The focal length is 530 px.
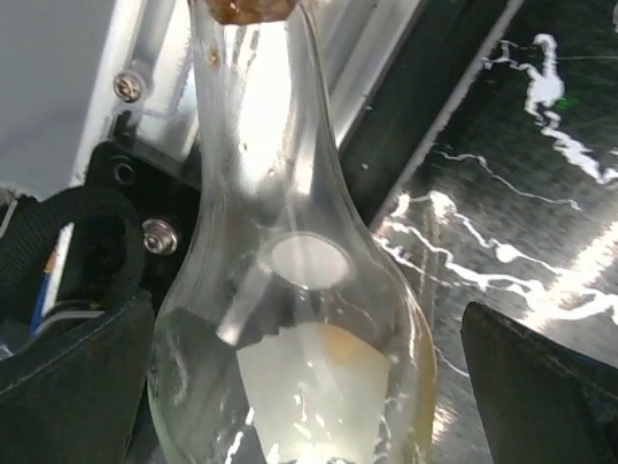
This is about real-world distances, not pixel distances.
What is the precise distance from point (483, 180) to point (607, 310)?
6.8 centimetres

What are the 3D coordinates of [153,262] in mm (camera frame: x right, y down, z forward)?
(-64, 12, 216)

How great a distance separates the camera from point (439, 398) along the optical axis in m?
0.220

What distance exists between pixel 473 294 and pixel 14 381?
6.08 inches

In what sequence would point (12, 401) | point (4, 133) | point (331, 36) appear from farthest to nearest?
point (4, 133) → point (331, 36) → point (12, 401)

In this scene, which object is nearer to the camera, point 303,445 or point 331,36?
point 303,445

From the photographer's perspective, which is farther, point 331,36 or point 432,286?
point 432,286

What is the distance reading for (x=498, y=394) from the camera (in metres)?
0.121

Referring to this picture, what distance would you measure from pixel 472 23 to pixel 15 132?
17.4 cm

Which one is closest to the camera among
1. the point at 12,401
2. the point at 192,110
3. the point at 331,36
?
the point at 12,401

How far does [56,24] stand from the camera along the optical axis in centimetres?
18.5

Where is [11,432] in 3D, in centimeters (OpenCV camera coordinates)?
(-4.5, 3.0, 7.8)

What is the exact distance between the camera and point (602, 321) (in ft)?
0.615

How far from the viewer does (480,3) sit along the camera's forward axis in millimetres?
154

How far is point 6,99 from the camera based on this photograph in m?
0.203

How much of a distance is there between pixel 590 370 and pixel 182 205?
0.151 metres

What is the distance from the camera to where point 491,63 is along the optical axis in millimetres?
158

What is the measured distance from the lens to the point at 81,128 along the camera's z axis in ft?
0.661

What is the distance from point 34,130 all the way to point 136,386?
124mm

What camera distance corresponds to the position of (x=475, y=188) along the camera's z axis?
0.176m

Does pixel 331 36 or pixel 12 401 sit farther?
pixel 331 36

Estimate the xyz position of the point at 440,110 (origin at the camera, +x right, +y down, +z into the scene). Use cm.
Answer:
(4.2, -3.9, 16.8)
